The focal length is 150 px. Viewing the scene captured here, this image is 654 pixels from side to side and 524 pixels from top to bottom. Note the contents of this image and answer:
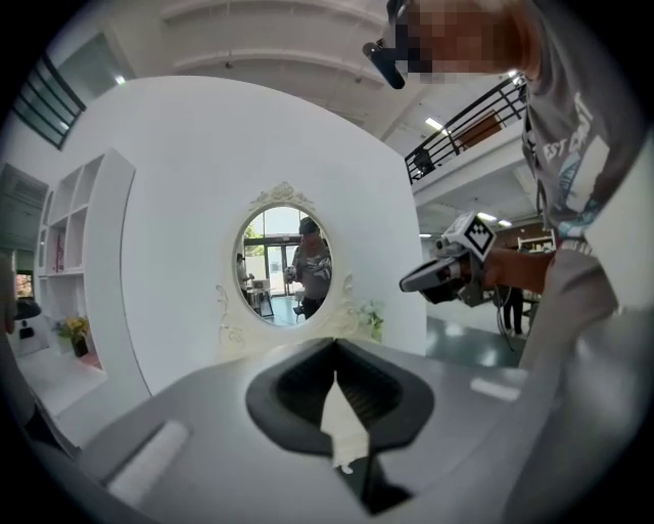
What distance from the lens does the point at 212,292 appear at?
23.36 inches

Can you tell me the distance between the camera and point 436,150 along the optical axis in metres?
2.479

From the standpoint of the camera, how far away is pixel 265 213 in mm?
655

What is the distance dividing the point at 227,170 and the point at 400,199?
103.0cm

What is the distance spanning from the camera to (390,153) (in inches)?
37.84

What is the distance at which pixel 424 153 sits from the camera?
2.619 m

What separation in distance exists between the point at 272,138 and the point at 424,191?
3.211m

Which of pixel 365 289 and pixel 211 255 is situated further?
pixel 365 289

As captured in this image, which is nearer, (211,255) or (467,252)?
(467,252)

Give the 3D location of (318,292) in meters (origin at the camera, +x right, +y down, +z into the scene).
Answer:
(-0.055, 0.146, 0.747)

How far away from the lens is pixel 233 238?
602 mm

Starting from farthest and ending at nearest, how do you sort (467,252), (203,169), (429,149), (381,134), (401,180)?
(381,134)
(429,149)
(401,180)
(203,169)
(467,252)

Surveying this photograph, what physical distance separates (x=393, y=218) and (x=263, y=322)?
930mm

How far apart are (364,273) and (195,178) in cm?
100.0

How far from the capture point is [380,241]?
843 millimetres

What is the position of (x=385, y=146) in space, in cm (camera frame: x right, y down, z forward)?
(41.4, -85.6, 94.7)

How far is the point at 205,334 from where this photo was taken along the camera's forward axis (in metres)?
0.579
